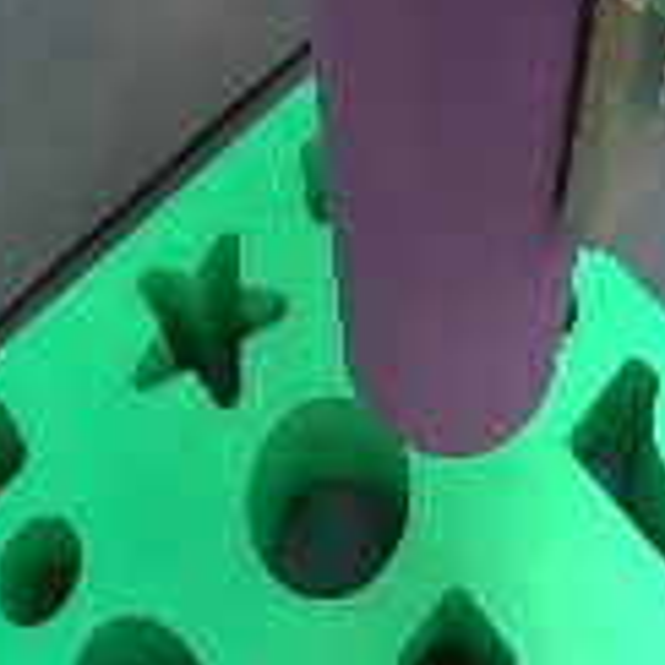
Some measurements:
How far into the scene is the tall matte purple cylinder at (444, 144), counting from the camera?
Approximately 0.116 metres
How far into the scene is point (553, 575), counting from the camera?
Approximately 0.262 metres
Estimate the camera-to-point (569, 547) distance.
Approximately 0.265 metres
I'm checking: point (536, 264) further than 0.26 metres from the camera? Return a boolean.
False
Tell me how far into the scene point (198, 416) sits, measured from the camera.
Approximately 0.295 metres
